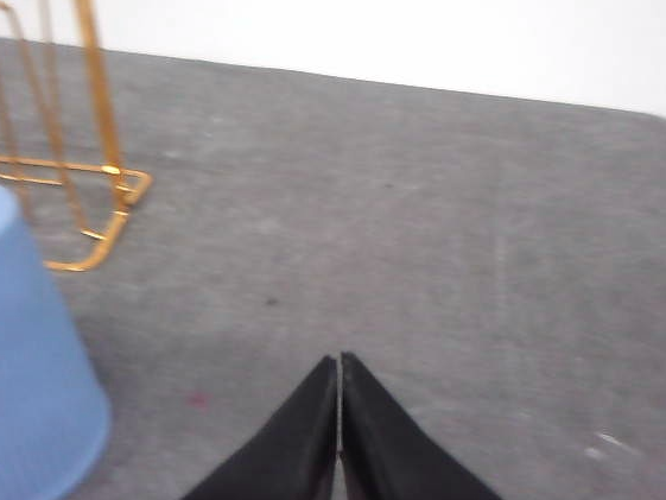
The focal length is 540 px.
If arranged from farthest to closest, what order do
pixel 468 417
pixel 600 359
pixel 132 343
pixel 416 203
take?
1. pixel 416 203
2. pixel 600 359
3. pixel 132 343
4. pixel 468 417

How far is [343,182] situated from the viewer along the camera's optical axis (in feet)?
1.48

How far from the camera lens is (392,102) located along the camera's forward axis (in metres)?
0.63

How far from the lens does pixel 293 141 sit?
509mm

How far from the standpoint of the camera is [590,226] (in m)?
0.42

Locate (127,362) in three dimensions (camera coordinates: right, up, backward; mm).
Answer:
(-102, -56, -269)

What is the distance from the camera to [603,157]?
1.794 ft

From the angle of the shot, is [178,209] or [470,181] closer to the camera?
[178,209]

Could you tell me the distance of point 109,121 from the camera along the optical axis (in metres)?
0.34

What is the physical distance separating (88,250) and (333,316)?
6.38 inches

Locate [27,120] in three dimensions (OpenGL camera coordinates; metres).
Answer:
(-0.277, 0.118, -0.492)

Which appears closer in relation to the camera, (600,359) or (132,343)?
(132,343)

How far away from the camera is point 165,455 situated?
0.23 m

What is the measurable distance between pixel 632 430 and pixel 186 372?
8.59 inches

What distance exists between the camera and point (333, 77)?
2.272ft

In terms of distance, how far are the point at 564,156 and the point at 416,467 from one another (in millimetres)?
529

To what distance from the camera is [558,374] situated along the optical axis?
0.29 m

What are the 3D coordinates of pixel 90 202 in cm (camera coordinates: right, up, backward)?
(-17.4, 3.4, -38.8)

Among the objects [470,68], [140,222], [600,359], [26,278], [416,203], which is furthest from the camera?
[470,68]

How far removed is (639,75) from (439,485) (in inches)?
28.68

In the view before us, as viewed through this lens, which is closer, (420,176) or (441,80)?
(420,176)

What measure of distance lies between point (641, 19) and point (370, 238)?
485 mm

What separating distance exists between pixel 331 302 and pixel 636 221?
0.917ft
